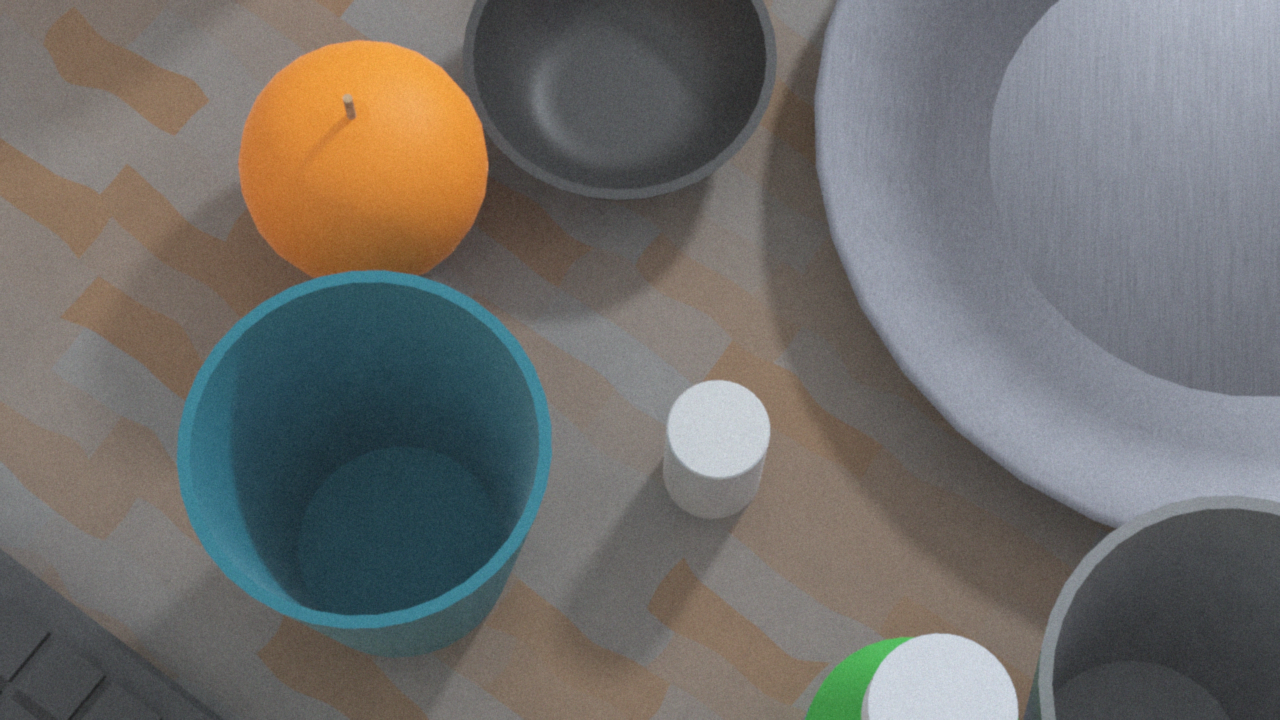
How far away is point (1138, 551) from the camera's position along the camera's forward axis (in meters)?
0.514

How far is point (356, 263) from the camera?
1.938ft

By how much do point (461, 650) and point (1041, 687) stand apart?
0.175m

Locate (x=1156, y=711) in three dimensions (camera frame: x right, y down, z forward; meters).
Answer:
(0.137, 0.093, 0.590)

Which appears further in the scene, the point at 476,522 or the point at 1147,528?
the point at 476,522

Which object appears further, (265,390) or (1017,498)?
(1017,498)

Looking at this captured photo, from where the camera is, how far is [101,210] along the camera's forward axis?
638 mm

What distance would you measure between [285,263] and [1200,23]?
277mm

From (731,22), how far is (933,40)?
0.059m

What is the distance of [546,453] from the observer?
1.693 feet

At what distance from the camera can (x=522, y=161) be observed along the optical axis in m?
0.613

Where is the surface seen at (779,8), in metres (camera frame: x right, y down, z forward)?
(0.041, -0.105, 0.662)

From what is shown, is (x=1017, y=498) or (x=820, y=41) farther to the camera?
(x=820, y=41)

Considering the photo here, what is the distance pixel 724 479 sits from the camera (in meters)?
0.573

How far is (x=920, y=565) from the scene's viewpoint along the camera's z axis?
0.606m

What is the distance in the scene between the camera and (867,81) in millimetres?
634

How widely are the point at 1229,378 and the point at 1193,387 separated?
0.035ft
